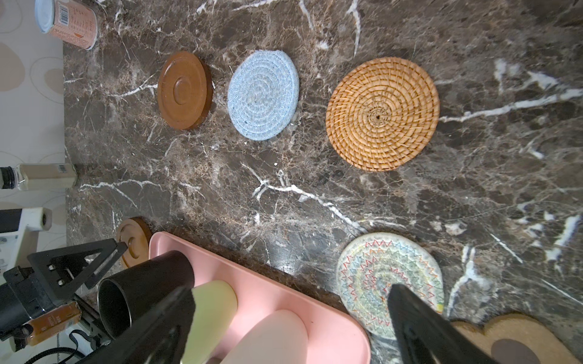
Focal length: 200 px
Question: Would someone who claims the rattan coaster located at [383, 105] lies left of the image centre be mistaken?
Answer: Yes

Question: Which way should the gripper drift, right or left, to bump into the rattan coaster located at [383, 105]?
Answer: Right

